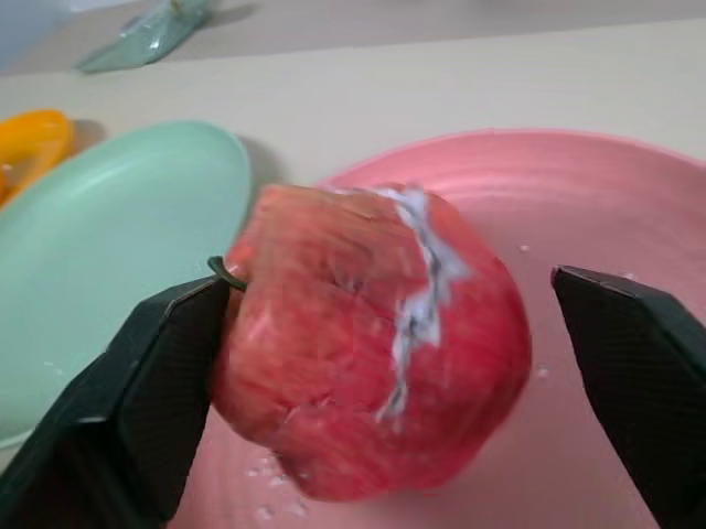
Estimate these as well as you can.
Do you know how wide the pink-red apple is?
It's about 0.061 metres across.
